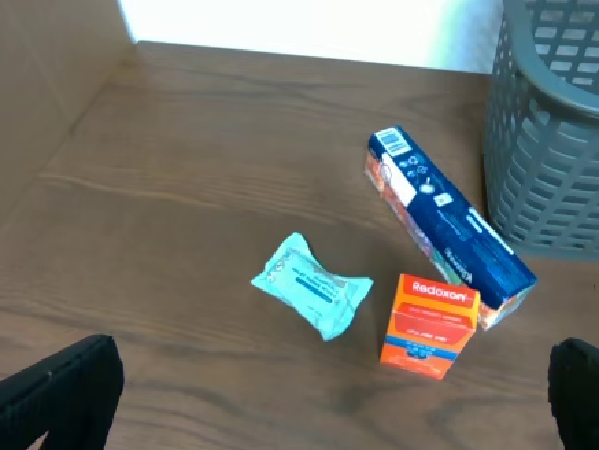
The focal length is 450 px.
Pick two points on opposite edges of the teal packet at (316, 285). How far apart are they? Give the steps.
Real span ≈ 11.7 cm
Opposite edges: (274, 253), (352, 313)
Apparent span = sqrt((352 - 274)^2 + (313 - 253)^2) = 98 px
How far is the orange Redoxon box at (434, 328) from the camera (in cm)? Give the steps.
Real span ≈ 6.7 cm
Opposite edges: (391, 318), (471, 337)
Apparent span = sqrt((471 - 391)^2 + (337 - 318)^2) = 82 px
Distance from the camera = focal length * real span / apparent span = 450 * 6.7 / 82 = 36.8 cm
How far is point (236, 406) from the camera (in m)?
0.457
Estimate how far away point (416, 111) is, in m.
0.715
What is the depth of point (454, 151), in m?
0.662
